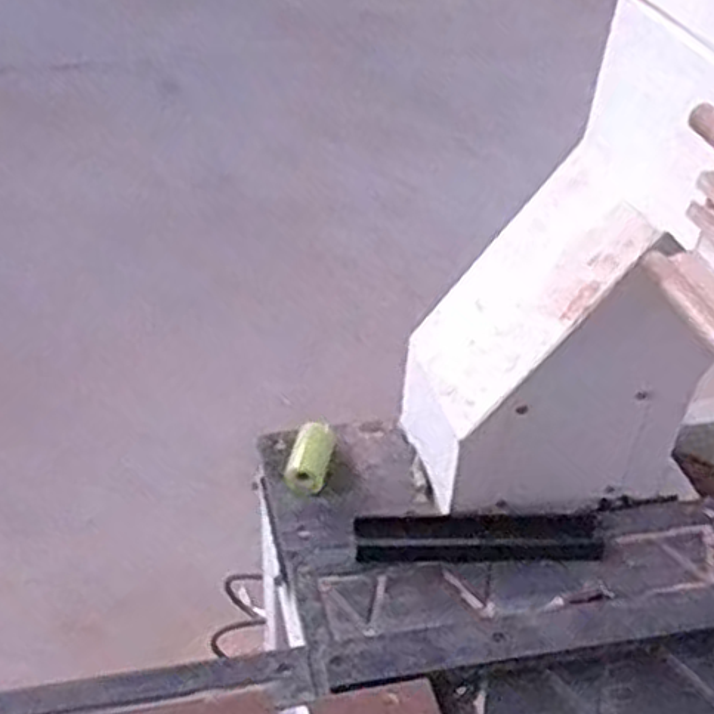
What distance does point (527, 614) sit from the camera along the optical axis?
0.750 metres

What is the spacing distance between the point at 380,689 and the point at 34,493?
1.373 metres

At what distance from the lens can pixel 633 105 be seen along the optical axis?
723 millimetres

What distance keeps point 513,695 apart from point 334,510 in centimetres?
22.2

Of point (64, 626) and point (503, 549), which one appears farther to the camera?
point (64, 626)

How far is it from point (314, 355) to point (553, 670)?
1443 mm

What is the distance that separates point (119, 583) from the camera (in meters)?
1.799

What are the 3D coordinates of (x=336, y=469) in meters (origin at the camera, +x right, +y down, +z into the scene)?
(-0.019, 0.103, 0.861)

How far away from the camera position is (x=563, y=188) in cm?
78.8

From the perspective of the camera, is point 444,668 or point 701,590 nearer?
point 444,668

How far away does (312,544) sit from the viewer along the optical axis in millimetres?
799

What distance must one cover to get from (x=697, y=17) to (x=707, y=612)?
1.440ft

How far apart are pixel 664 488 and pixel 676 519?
1.50 inches

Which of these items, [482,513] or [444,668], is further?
[482,513]

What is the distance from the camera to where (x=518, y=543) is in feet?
2.666

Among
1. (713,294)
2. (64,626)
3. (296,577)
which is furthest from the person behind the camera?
(64,626)

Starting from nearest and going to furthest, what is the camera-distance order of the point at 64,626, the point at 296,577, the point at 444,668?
the point at 444,668
the point at 296,577
the point at 64,626

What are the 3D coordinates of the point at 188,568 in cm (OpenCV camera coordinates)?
(-32.8, 41.2, 181.6)

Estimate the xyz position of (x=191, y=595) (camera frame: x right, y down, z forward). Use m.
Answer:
(-0.318, 0.458, 1.785)

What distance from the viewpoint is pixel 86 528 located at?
1.865m

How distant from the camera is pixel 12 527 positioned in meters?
1.834

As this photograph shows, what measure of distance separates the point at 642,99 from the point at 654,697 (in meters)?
0.434

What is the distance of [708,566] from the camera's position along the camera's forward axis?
80.5 cm
